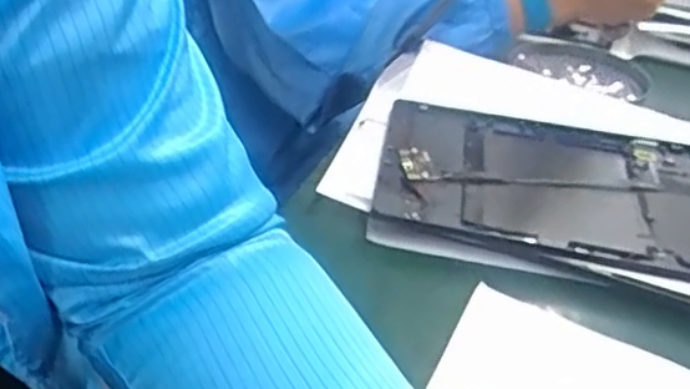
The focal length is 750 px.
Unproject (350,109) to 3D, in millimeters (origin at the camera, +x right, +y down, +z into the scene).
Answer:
(1, -72, 664)

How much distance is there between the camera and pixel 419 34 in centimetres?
64.2

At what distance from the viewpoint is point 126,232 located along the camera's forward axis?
0.31 m

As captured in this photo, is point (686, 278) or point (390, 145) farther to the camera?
point (390, 145)

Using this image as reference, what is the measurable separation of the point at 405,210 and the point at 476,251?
0.167 ft

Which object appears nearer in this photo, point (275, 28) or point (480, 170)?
point (480, 170)

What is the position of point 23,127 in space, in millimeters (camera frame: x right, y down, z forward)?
(-129, -27, 285)

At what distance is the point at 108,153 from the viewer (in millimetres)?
296

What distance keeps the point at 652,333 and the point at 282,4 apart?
1.270 ft

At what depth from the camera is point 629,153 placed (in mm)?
596

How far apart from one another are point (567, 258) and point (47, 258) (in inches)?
12.52

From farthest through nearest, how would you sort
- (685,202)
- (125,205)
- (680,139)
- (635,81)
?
(635,81)
(680,139)
(685,202)
(125,205)

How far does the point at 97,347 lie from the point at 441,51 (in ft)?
1.46

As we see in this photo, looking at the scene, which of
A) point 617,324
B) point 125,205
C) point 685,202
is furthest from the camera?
point 685,202

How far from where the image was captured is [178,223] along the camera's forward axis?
0.32 metres

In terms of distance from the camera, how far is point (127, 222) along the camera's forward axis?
311 mm

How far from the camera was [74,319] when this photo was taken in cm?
33.4

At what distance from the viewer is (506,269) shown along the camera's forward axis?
487 millimetres

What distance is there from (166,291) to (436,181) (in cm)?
25.7

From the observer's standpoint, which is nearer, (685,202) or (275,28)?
(685,202)

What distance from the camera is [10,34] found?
10.55 inches

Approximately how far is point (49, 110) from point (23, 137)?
0.02 m

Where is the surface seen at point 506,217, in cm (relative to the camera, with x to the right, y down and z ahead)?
(10.0, 1.6, 51.3)
